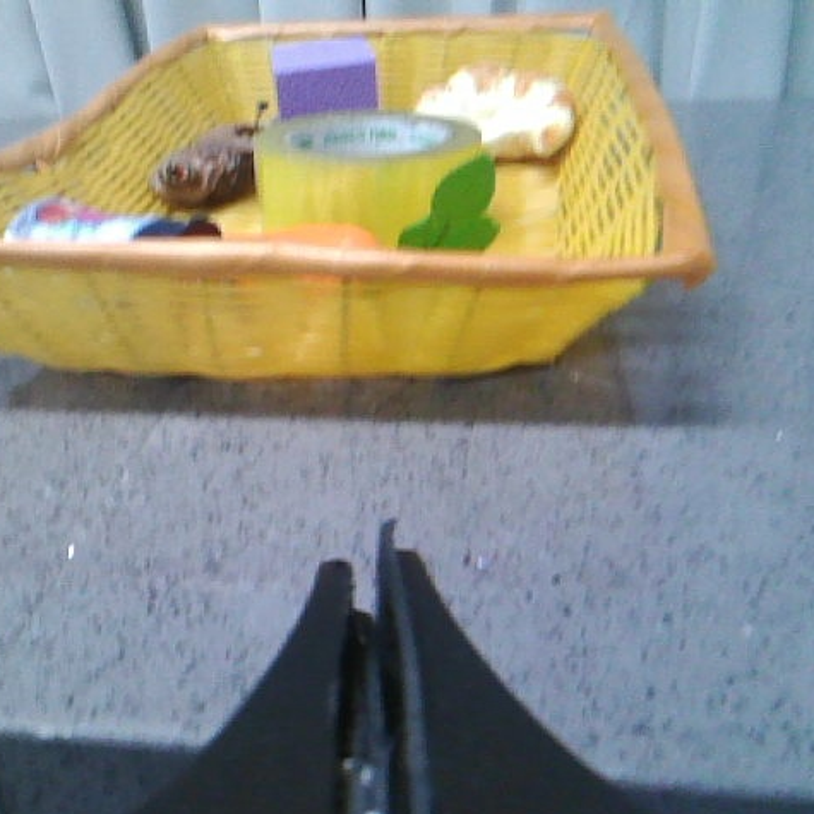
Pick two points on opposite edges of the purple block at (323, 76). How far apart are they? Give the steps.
True size: about 5.8 cm
Edge pixels: (277, 82), (376, 71)
Apparent size = sqrt((376 - 277)^2 + (82 - 71)^2) = 100 px
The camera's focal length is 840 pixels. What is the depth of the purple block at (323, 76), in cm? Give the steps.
Depth = focal length * true size / apparent size = 840 * 5.8 / 100 = 48.7 cm
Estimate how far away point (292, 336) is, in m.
0.286
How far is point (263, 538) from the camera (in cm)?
24.1
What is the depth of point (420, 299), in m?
0.262
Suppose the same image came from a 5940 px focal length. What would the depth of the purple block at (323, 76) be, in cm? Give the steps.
Depth = focal length * true size / apparent size = 5940 * 5.8 / 100 = 344.5 cm
